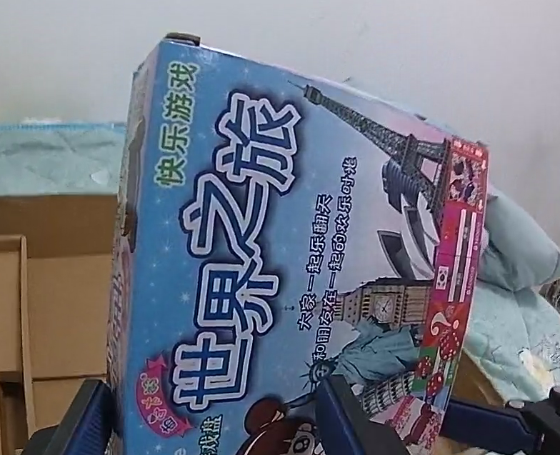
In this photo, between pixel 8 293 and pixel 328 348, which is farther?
pixel 8 293

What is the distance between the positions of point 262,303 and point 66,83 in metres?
0.899

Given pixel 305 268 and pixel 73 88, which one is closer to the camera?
pixel 305 268

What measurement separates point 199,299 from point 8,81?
0.903 m

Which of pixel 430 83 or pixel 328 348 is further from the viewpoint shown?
pixel 430 83

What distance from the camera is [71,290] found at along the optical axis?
44.0cm

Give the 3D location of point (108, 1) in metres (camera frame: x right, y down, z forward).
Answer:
(-0.331, -0.476, 0.764)

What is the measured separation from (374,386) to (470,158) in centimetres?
8.6

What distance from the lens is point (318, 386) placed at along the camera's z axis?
0.108 m

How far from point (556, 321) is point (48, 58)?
1.130 m

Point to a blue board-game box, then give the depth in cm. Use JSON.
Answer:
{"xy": [259, 291], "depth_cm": 10.6}

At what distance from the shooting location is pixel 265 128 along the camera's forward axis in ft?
0.336

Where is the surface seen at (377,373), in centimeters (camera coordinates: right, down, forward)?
(3.2, 4.5, 13.1)

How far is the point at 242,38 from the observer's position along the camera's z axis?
943 mm

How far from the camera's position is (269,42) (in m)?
0.976

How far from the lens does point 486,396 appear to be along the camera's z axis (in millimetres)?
393

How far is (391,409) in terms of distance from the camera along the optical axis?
0.445 feet

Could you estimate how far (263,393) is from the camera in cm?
10.9
